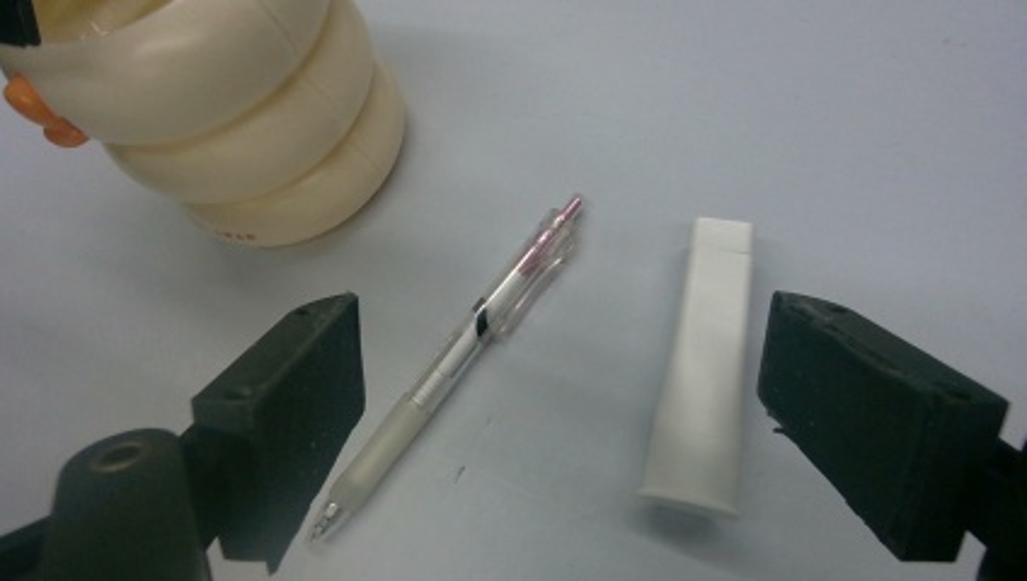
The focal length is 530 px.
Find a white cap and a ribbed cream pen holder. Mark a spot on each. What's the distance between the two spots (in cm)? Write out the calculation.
White cap: pixel (703, 364), depth ≈ 14.8 cm
Ribbed cream pen holder: pixel (248, 114), depth ≈ 16.0 cm
Gap in the image plane ≈ 15.4 cm
Depth gap = 16.0 - 14.8 = 1.2 cm
Total distance = sqrt(gap in the image plane^2 + depth gap^2) = sqrt(15.4^2 + 1.2^2) = 15.4 cm
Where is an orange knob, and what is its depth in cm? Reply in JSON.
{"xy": [37, 114], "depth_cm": 14.6}
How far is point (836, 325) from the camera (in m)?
0.081
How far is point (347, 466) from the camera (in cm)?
17.8
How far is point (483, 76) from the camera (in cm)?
23.8
